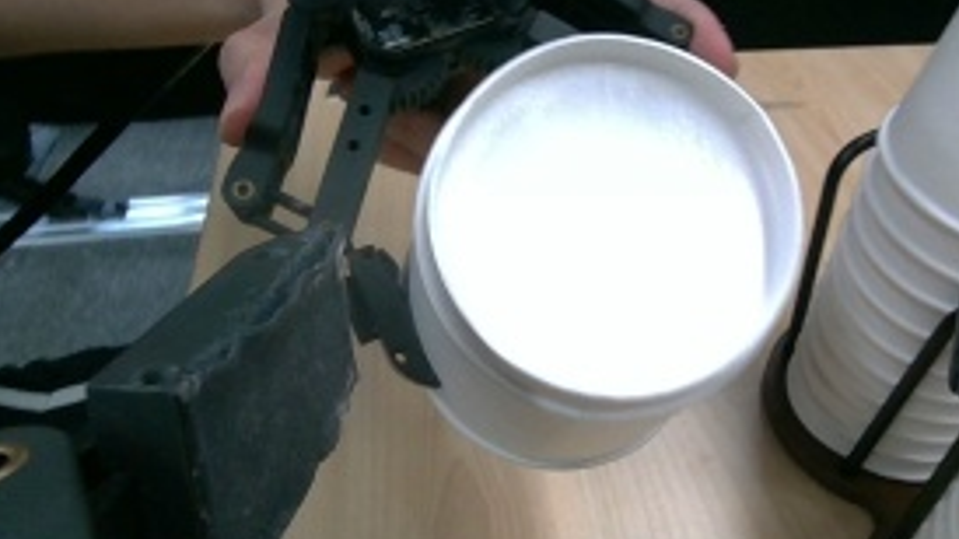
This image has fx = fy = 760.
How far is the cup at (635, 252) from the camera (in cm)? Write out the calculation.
Physical size ≈ 6.4 cm
Endpoints: (414, 252), (799, 252)
Size in the image = 799 − 414 = 385 px
Distance from the camera = focal length × physical size ÷ size in the image = 760 × 6.4 ÷ 385 = 12.6 cm
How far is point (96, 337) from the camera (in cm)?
112.2
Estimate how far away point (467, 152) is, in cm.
12.8
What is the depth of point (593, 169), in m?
0.132
